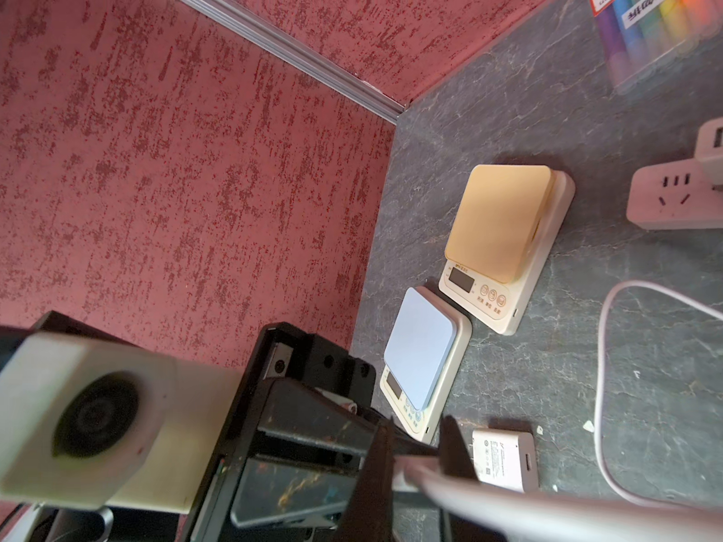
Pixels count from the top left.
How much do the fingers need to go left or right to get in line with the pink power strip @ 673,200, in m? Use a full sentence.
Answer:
The sideways correction needed to align the end effector with the pink power strip @ 673,200 is 0.196 m to the right.
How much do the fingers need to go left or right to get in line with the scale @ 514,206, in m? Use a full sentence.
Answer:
The sideways correction needed to align the end effector with the scale @ 514,206 is 0.116 m to the right.
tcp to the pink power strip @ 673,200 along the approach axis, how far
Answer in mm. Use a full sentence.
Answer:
The fingertips would draw level with the pink power strip @ 673,200 after a forward move of 161 mm.
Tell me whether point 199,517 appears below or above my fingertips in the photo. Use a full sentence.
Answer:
Point 199,517 appears below the fingertips in the photo.
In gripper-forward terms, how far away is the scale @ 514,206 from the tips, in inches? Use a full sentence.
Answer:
In the pointing direction, the distance still to close between the jaws and the scale @ 514,206 is 10.6 in.
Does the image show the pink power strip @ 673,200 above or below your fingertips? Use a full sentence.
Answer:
The pink power strip @ 673,200 appears above the fingertips in the image.
